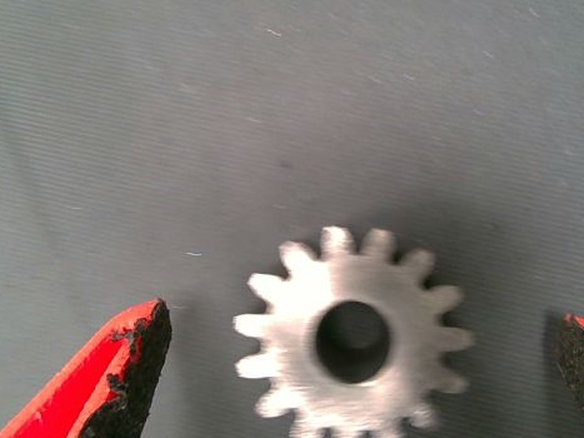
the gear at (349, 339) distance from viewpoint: 10.7 cm
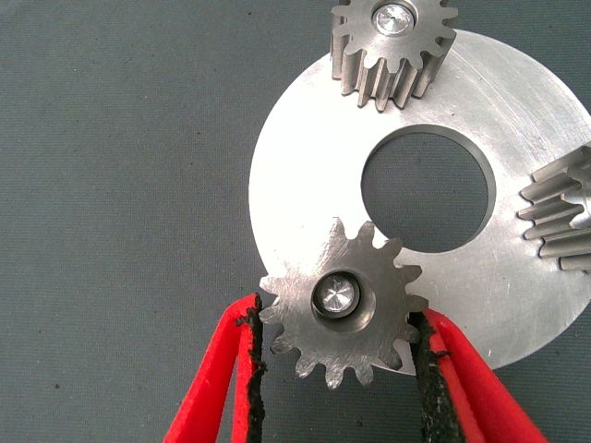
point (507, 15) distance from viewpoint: 15.3 cm
